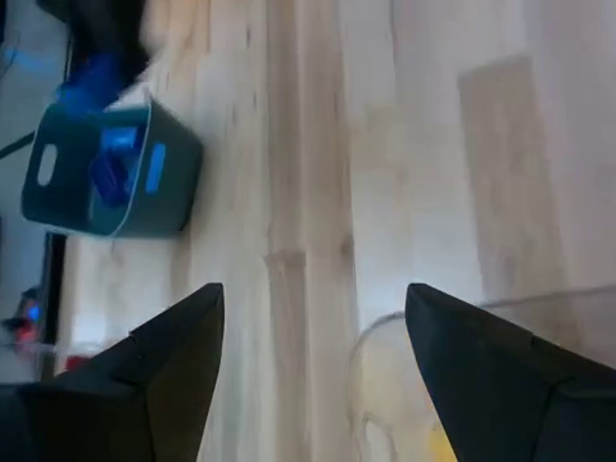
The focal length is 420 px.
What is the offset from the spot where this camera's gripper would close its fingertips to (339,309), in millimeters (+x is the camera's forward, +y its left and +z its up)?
(212, -22, -41)

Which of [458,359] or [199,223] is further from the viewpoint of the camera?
[199,223]

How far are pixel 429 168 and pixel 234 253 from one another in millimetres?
184

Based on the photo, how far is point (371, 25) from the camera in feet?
1.160

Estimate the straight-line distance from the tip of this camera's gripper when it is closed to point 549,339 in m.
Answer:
0.207

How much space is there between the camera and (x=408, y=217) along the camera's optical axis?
30.9 cm

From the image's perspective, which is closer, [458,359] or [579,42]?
[458,359]

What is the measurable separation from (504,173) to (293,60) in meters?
0.215

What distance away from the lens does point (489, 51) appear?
30.2 cm

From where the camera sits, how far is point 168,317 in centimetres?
8.3

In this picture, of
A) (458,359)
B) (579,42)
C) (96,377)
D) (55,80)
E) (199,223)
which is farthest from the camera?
(55,80)

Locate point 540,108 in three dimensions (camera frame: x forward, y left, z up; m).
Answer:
(0.280, -0.150, 0.079)

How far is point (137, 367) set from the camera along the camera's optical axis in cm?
6.3

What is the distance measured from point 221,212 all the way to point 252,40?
0.587ft

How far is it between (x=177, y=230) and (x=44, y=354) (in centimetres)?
25.3

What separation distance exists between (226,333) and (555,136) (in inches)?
11.47

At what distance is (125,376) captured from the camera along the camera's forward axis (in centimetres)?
6.0

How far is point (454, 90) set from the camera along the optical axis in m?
0.310

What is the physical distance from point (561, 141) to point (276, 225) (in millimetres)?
214

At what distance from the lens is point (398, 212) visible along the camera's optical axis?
0.313 m

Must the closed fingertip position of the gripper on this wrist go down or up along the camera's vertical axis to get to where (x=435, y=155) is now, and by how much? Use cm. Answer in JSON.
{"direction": "up", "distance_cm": 7.4}

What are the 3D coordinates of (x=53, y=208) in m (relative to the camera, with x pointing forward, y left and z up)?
(0.466, 0.301, 0.027)

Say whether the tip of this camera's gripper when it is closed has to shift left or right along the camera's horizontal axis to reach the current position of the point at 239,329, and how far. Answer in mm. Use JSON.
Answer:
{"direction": "left", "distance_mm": 63}

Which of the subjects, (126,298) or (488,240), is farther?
(126,298)

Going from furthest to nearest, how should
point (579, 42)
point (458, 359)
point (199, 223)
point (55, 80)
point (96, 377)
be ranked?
point (55, 80)
point (199, 223)
point (579, 42)
point (458, 359)
point (96, 377)

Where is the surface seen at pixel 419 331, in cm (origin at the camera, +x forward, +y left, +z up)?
(9.6, -2.5, -2.3)

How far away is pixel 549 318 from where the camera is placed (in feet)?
0.843
